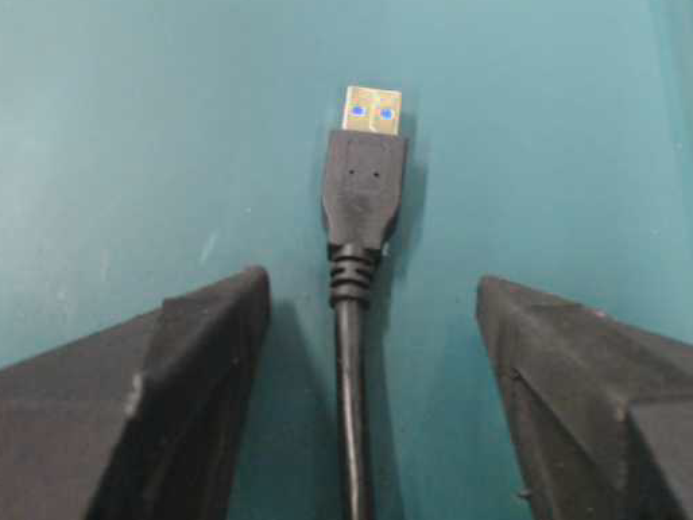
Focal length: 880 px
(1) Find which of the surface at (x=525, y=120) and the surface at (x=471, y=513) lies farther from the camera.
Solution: The surface at (x=525, y=120)
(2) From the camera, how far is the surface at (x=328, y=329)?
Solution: 6.3 in
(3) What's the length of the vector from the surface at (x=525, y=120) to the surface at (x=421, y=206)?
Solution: 1.1 in
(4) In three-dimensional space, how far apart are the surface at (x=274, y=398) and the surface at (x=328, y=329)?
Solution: 0.6 in
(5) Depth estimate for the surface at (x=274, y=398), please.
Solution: 6.2 in
